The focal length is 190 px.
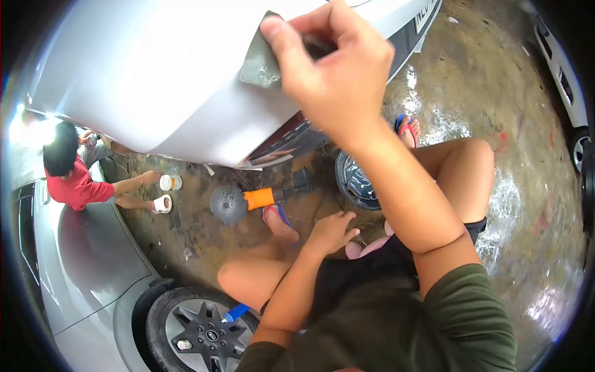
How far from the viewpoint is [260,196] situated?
83.1 centimetres

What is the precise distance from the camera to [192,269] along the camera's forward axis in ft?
3.397

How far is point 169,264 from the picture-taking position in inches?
42.94

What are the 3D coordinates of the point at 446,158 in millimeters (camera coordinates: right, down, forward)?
(363, -80, 385)

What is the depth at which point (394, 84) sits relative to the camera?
29.52 inches

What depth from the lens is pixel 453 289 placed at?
0.141 metres

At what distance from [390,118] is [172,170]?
1332 mm

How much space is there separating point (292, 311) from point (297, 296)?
3.5 cm

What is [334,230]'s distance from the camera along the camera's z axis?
437 mm

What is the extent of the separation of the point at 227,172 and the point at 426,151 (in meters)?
0.935

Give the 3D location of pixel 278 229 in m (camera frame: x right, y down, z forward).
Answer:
(-0.113, 0.172, 0.810)

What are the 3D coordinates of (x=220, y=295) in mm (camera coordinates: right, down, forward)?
(-506, 638, 939)

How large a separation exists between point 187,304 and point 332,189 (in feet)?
3.111

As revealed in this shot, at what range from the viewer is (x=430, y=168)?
44.0 centimetres

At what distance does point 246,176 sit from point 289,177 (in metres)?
0.230

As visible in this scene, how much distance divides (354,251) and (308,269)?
44.0 centimetres

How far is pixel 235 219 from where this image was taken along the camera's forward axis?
755 millimetres

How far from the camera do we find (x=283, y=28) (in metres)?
0.105
